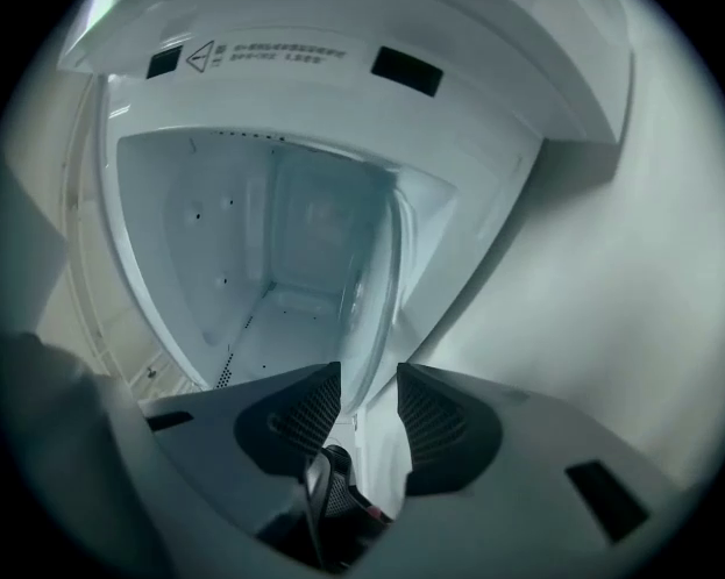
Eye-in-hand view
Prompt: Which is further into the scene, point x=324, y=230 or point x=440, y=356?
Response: point x=324, y=230

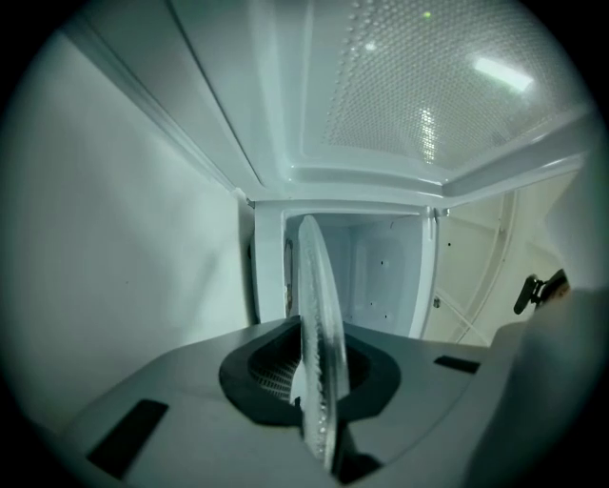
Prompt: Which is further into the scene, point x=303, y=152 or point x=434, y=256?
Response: point x=434, y=256

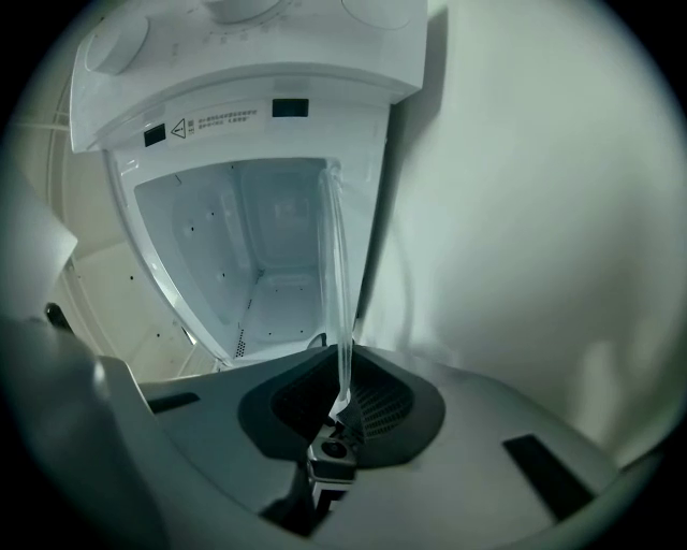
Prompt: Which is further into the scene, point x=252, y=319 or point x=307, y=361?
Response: point x=252, y=319

